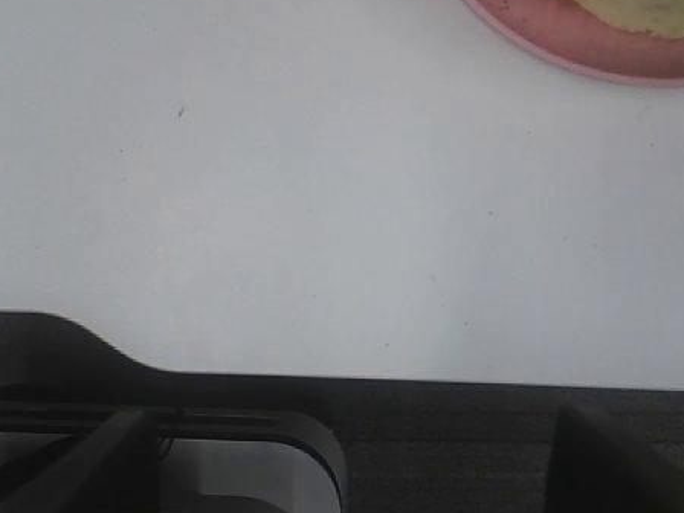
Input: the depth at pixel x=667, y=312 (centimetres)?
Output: 31.2 cm.
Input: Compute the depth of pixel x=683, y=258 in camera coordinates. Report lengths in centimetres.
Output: 31.1 cm.
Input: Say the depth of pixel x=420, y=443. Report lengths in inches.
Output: 48.3 in.
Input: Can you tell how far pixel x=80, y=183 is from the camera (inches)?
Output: 13.0 in.
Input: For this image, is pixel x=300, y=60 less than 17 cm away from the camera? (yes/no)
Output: No.
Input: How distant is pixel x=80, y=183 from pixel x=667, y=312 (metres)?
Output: 0.252 m.
